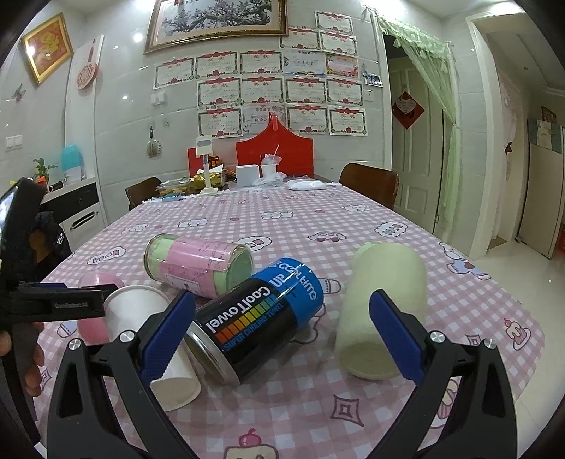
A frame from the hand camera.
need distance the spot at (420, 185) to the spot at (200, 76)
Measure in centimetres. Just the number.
219.8

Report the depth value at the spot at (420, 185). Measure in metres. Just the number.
1.918

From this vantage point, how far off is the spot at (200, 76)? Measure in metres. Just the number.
1.036

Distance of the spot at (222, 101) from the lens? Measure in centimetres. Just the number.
112.5

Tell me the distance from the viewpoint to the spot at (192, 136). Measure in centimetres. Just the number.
117.5

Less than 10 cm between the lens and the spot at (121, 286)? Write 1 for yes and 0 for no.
0

